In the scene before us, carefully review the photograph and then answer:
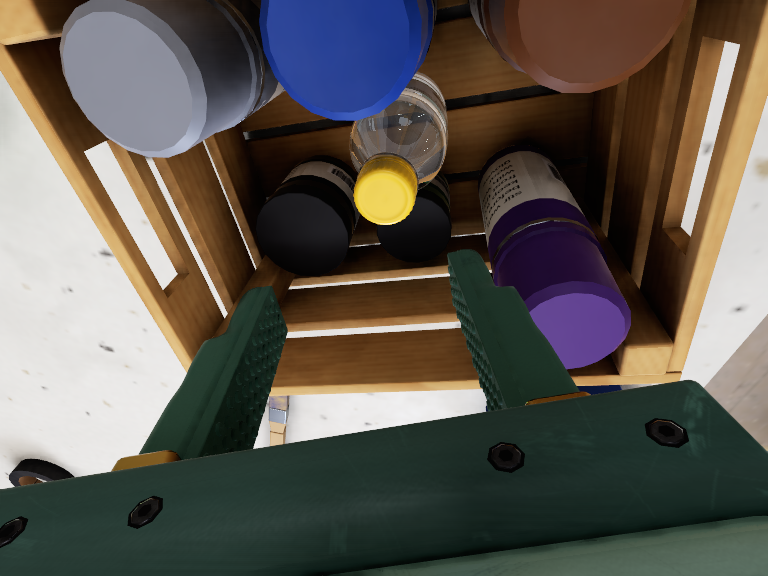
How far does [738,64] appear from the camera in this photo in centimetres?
15.8

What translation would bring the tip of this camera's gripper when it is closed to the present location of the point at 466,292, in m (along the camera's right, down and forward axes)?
(0.030, -0.001, -0.032)

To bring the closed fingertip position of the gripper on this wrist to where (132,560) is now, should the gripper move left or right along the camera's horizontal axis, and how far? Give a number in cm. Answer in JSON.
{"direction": "left", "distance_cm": 2.5}

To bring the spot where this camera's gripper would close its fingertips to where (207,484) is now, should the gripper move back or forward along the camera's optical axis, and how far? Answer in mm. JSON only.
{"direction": "back", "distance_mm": 90}

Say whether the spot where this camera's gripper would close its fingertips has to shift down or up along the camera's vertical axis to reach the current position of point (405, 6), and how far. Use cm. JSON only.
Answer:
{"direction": "up", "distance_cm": 9.4}

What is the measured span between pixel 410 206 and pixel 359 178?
0.028 metres

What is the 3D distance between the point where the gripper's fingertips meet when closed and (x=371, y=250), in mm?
261

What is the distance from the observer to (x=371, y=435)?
6.5 centimetres

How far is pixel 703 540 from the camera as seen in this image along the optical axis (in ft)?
0.144

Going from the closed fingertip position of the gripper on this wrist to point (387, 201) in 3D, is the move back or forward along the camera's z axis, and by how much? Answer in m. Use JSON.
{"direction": "forward", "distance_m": 0.061}

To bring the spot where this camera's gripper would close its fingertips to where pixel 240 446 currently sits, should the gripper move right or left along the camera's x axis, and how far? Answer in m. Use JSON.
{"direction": "left", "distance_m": 0.027}

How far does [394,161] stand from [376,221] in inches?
1.21

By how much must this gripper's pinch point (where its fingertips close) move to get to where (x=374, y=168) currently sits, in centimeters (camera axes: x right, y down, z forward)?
(0.2, -5.9, 5.3)

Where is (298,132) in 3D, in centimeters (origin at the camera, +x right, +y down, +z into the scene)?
(-7.4, -13.5, 37.4)

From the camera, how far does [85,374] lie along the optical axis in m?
0.621

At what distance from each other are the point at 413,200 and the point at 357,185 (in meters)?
0.028

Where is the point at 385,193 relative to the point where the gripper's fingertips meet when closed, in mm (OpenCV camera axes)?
(8, -48, 58)

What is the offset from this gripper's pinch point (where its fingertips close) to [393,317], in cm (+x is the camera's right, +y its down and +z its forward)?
(1.4, 2.0, 17.0)

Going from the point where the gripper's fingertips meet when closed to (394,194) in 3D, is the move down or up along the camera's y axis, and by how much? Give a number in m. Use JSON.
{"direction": "up", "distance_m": 0.048}

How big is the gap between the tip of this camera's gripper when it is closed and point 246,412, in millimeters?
60
